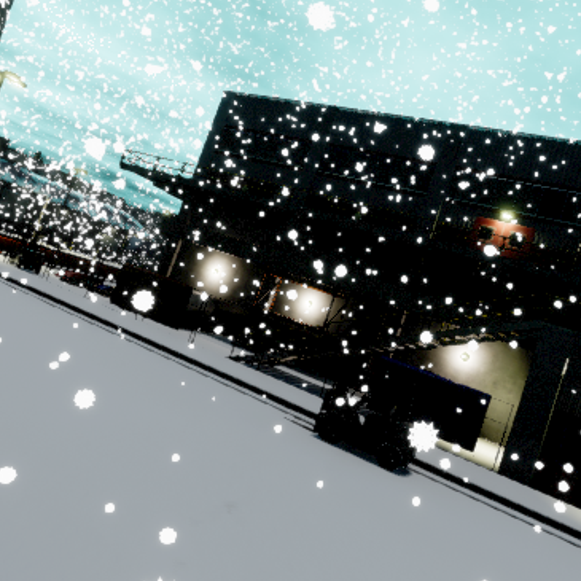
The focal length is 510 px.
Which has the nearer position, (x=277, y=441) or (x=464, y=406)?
(x=277, y=441)

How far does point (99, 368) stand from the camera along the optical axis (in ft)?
44.0

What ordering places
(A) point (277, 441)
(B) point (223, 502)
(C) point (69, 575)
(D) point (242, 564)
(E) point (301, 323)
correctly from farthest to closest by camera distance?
(E) point (301, 323) > (A) point (277, 441) > (B) point (223, 502) > (D) point (242, 564) > (C) point (69, 575)

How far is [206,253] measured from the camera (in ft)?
109

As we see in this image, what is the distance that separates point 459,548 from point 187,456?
505 cm

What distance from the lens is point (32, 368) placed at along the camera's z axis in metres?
11.6

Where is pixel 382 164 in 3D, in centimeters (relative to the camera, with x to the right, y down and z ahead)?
(537, -720, 2853)

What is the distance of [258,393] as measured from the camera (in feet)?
53.5

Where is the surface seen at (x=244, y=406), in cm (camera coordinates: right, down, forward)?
(-120, 320, 1439)

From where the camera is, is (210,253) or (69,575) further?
(210,253)

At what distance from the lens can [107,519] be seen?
6.28 m

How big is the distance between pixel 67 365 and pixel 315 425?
623 centimetres

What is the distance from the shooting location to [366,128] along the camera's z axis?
29.3 meters

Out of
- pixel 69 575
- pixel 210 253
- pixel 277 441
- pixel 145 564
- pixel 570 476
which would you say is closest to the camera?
pixel 69 575

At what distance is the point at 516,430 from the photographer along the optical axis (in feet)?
50.4

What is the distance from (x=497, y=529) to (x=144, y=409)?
7.91 meters

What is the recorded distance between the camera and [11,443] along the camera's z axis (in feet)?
24.9

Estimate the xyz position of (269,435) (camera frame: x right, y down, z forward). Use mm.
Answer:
(-423, 3415, 12243)

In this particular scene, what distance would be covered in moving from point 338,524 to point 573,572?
512 centimetres

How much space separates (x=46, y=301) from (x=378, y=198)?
16974 millimetres

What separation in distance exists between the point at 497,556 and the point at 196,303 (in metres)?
20.1

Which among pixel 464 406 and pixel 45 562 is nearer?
pixel 45 562

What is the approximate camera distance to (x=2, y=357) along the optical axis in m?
11.7
